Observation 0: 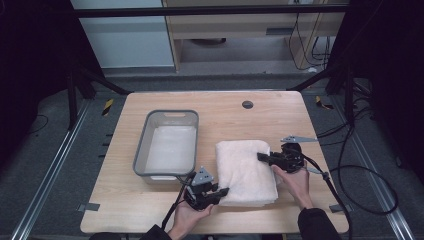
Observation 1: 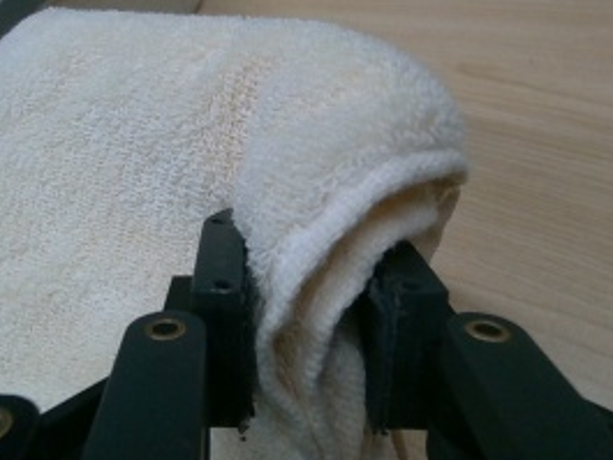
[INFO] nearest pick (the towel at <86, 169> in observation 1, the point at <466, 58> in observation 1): towel at <86, 169> in observation 1
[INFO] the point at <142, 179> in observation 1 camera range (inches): 4
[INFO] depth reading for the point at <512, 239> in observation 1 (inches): 7
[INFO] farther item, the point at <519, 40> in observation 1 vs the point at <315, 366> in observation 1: point at <519, 40> in observation 1
